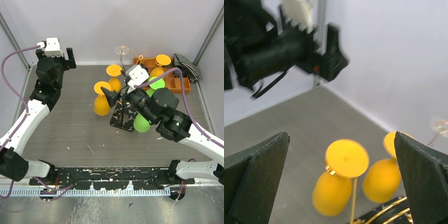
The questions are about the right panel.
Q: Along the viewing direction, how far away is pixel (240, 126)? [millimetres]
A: The depth is 729 mm.
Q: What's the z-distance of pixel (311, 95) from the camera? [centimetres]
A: The depth is 94.0 cm.
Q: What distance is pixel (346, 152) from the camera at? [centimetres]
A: Somewhere near 35.2 cm.
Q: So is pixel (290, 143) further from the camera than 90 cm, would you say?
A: no
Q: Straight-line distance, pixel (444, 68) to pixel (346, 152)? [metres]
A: Somewhere around 0.438 m.
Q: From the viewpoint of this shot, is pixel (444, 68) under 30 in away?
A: yes
